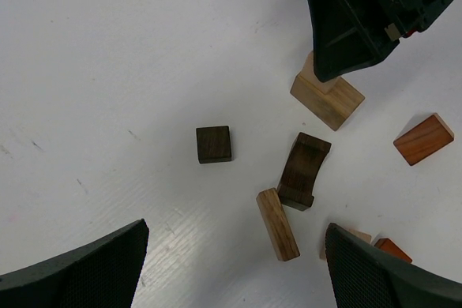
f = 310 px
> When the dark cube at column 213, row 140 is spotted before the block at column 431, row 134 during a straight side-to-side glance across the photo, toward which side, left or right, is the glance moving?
Right.
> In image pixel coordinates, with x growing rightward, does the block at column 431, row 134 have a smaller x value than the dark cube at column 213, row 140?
No.
